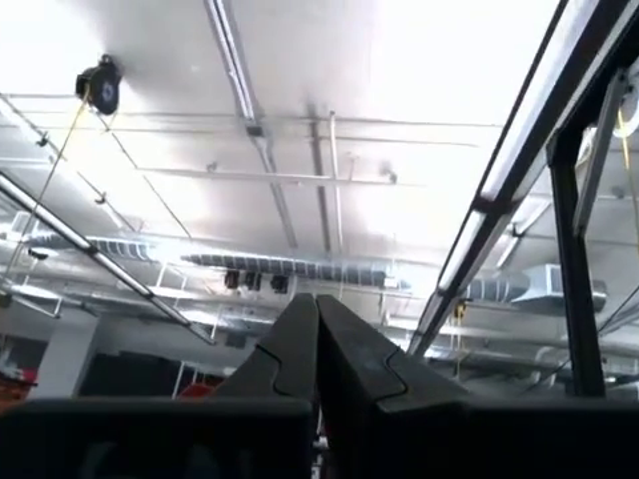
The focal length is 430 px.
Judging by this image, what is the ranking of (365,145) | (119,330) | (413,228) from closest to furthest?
(365,145), (413,228), (119,330)

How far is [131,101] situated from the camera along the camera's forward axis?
2.115m

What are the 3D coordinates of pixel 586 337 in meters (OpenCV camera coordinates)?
(0.529, 0.195, 0.899)

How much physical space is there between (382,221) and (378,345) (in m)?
2.760

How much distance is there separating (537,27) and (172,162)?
6.346ft

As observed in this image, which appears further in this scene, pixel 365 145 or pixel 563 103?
pixel 365 145

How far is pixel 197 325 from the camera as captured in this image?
468.3cm

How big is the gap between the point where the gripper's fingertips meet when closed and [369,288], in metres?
3.492

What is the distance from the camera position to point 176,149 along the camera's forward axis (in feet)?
7.959

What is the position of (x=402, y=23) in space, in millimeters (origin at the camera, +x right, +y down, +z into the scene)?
(294, -772, 1568)

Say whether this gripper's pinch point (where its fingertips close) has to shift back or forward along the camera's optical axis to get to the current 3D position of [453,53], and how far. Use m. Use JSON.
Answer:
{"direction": "forward", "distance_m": 1.545}

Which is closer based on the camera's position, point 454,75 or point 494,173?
point 494,173

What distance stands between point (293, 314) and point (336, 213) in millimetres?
2716

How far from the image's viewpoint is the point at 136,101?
2.109 metres

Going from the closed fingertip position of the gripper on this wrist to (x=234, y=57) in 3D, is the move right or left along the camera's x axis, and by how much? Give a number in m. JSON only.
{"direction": "left", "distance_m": 0.357}

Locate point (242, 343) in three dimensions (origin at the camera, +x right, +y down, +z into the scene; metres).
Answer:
(-0.913, 1.242, 5.046)

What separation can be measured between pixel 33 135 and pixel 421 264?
2.758m

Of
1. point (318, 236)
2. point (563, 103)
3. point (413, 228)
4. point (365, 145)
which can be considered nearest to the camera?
point (563, 103)

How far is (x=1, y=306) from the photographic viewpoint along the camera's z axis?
4.735 metres

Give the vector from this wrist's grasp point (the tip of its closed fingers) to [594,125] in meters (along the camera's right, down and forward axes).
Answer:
(0.669, -0.298, 1.001)

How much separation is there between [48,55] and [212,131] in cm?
82.7

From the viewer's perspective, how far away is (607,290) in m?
3.115

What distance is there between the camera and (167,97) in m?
2.062

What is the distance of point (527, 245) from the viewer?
2933 millimetres

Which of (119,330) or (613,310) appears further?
(119,330)

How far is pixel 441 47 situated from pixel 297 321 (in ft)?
5.813

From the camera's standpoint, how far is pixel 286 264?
3.403m
